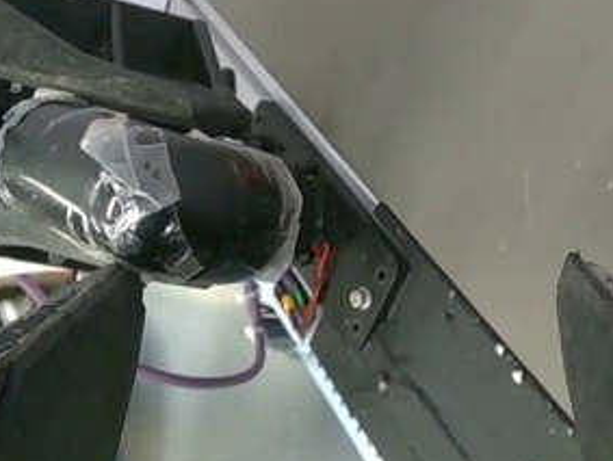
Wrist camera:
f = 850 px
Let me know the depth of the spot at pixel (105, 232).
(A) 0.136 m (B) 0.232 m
(A)
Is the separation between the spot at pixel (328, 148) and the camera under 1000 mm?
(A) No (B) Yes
(B)
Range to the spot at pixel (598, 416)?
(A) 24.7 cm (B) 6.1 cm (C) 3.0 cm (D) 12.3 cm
(D)
